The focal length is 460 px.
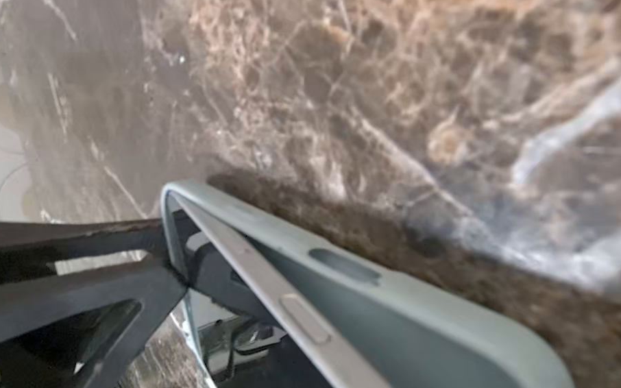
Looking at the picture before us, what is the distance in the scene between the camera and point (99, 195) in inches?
12.23

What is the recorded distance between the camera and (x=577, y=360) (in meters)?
0.07

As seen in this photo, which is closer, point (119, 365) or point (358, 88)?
point (358, 88)

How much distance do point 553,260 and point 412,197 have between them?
0.03m

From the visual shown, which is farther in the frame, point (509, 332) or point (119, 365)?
point (119, 365)

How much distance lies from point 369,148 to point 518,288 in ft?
0.13

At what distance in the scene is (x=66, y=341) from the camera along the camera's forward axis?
18.5cm

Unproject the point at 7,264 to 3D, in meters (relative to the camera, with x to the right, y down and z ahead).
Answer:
(-0.108, 0.026, 0.187)

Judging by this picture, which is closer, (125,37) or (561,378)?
(561,378)

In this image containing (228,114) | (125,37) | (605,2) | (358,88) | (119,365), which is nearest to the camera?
(605,2)

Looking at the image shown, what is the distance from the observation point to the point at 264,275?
10.2 centimetres

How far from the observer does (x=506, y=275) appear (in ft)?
0.24

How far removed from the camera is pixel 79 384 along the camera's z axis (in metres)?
0.17

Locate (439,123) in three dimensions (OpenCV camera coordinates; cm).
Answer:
(2.3, -1.1, 8.0)

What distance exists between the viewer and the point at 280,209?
0.13 m

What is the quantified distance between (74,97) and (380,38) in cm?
25.7

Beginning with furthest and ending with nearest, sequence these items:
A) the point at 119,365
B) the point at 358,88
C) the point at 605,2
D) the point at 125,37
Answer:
the point at 125,37 → the point at 119,365 → the point at 358,88 → the point at 605,2

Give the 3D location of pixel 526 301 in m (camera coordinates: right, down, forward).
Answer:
(0.036, 0.017, 0.071)

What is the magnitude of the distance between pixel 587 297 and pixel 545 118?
2.6 cm

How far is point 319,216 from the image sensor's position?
0.12 meters

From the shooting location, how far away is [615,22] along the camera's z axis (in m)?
0.05

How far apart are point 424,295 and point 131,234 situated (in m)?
0.14
